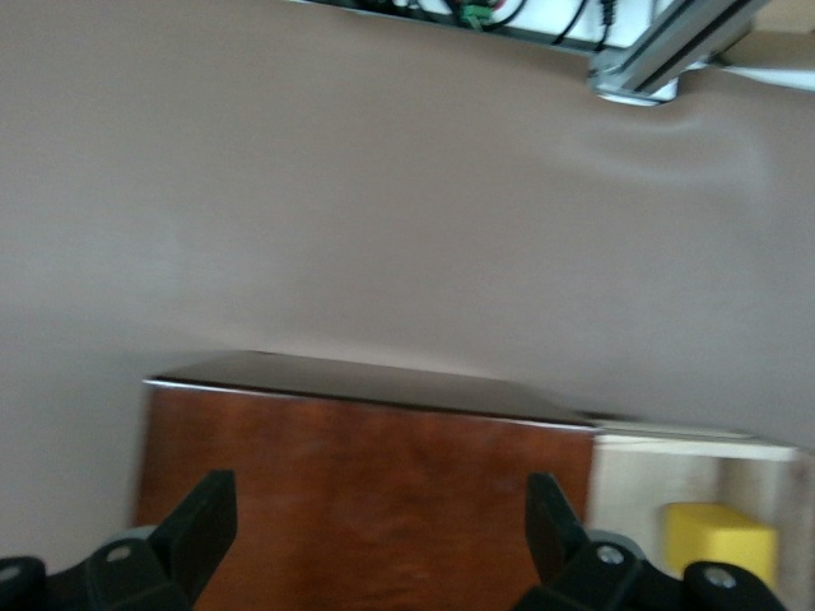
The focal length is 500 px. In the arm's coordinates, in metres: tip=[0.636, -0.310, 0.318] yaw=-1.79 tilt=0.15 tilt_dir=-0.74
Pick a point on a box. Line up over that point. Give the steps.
Box: at (369, 471)
Going straight down, the gripper lands at: (378, 431)
Gap right in the picture ≈ -0.005 m
Gap up in the picture ≈ -0.022 m
Picture right, in the arm's axes = (cos(yaw), sin(yaw)) = (cos(-1.79), sin(-1.79)) = (-0.217, -0.976)
Picture up, in the arm's axes = (-sin(yaw), cos(yaw)) = (0.976, -0.217)
Move = gap right × picture right + gap up × picture up = -0.005 × (-0.217, -0.976) + (-0.022) × (0.976, -0.217) = (-0.020, 0.010) m
Target = tip + move = (0.636, -0.310) + (-0.020, 0.010) = (0.616, -0.300) m
Distance to move = √((-0.020)² + 0.010²) = 0.022 m
Lined up to begin with (within 0.02 m)? 0.022 ≥ 0.02, so no
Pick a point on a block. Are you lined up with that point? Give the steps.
Block: at (718, 541)
Going straight down, the gripper lands at: (378, 431)
Gap right in the picture ≈ 0.244 m
Gap up in the picture ≈ -0.100 m
Picture right, in the arm's axes = (cos(yaw), sin(yaw)) = (cos(-1.79), sin(-1.79)) = (-0.217, -0.976)
Picture up, in the arm's axes = (-sin(yaw), cos(yaw)) = (0.976, -0.217)
Move = gap right × picture right + gap up × picture up = 0.244 × (-0.217, -0.976) + (-0.100) × (0.976, -0.217) = (-0.151, -0.216) m
Target = tip + move = (0.636, -0.310) + (-0.151, -0.216) = (0.485, -0.526) m
Distance to move = √((-0.151)² + (-0.216)²) = 0.264 m
Lined up (within 0.02 m)? 0.264 ≥ 0.02, so no
